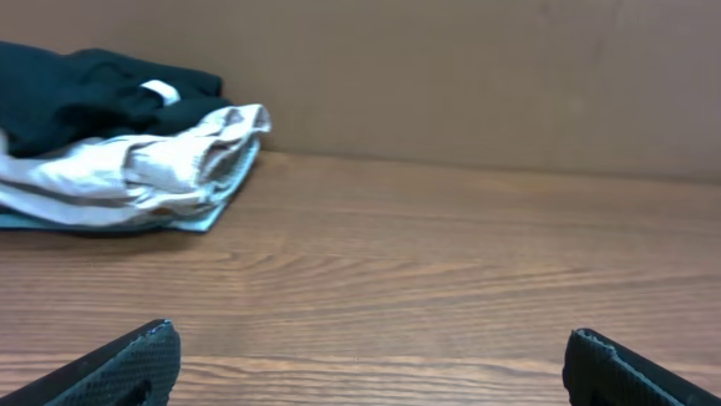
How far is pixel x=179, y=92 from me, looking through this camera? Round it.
Around 48 cm.
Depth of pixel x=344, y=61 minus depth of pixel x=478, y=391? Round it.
26 cm, approximately.
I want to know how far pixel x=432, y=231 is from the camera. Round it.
Approximately 47 cm.
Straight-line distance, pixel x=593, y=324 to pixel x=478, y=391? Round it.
Close to 15 cm.
